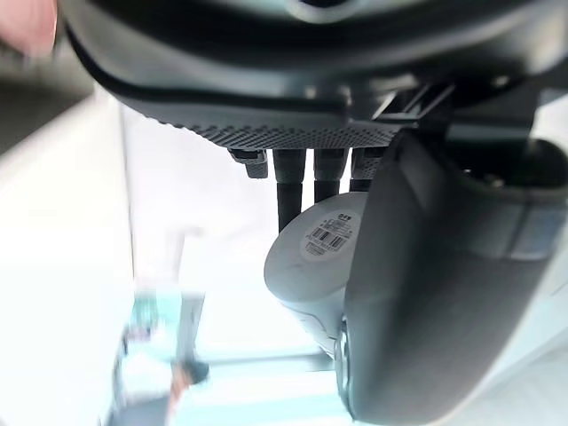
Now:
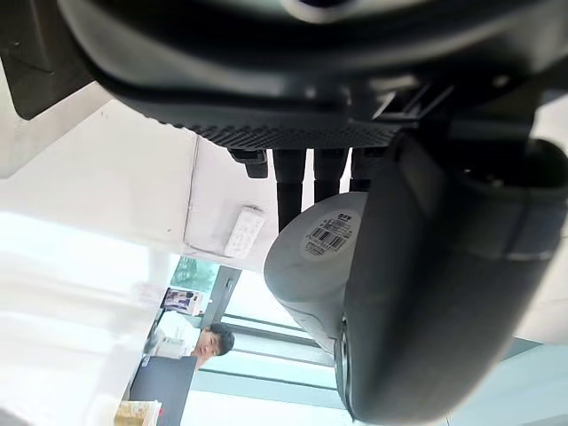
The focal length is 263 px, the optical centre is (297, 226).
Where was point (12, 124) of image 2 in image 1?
out of view
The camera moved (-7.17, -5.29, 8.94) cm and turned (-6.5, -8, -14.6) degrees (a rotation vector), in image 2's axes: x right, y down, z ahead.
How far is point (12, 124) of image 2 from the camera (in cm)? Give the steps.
Match in image 1: out of view, so can't triangulate
Depth by eye ≈ 12.0 cm
